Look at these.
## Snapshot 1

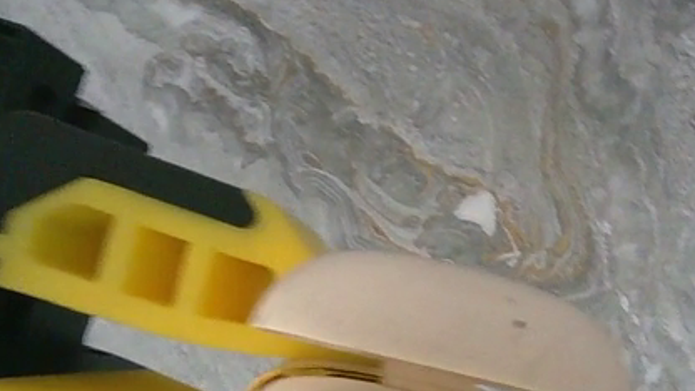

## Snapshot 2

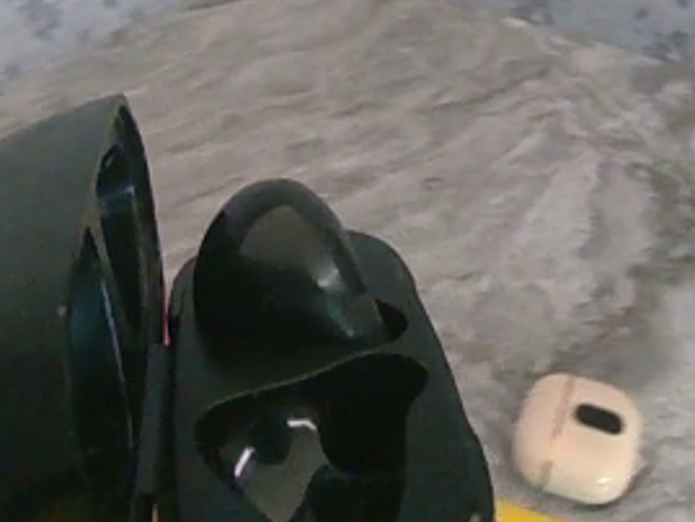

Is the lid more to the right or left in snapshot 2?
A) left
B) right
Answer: A
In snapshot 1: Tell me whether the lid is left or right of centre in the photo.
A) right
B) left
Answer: A
